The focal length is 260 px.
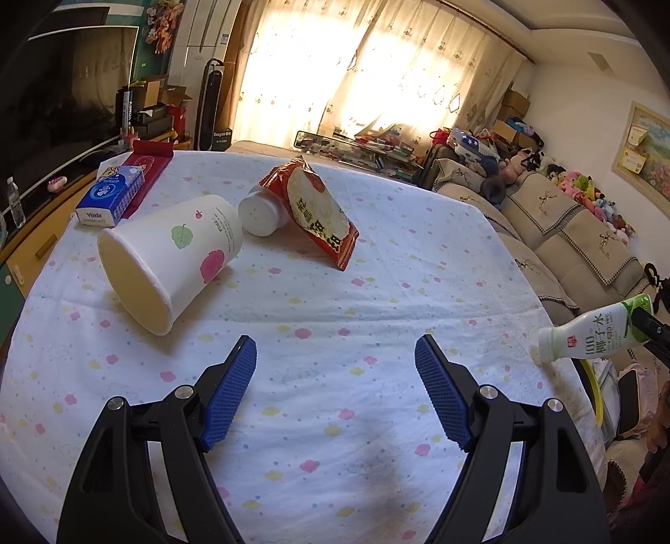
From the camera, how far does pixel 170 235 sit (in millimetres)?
115

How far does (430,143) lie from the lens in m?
2.369

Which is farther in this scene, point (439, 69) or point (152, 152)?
point (439, 69)

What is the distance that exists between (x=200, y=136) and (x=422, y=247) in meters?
2.284

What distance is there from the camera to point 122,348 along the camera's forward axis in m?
0.112

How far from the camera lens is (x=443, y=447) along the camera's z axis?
0.125 metres

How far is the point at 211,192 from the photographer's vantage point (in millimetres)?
248

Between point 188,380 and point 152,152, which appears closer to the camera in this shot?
point 188,380

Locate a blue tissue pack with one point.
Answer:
(111, 194)

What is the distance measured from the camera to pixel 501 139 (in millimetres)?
1931

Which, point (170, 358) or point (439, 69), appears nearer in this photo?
point (170, 358)

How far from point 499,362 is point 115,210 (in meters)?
0.384

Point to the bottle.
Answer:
[594, 334]

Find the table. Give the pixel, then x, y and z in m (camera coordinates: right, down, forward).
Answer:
[377,293], at (0.037, 0.015, 0.214)

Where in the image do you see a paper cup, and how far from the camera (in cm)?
(171, 260), 11.0 cm

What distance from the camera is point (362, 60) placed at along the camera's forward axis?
187.6 cm

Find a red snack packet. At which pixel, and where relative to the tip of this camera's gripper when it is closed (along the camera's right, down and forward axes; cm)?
[314,209], offset (-1.6, -9.5, 9.7)

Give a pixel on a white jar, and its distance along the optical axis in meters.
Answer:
[262,215], 0.206 meters

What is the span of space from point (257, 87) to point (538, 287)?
2.832 meters

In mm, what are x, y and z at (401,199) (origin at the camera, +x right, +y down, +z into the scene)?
(99, -108, 349)

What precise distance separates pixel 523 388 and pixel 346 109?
277.1 cm

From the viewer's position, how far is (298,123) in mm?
2315

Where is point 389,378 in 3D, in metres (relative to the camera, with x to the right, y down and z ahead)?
(0.037, 0.067, 0.157)
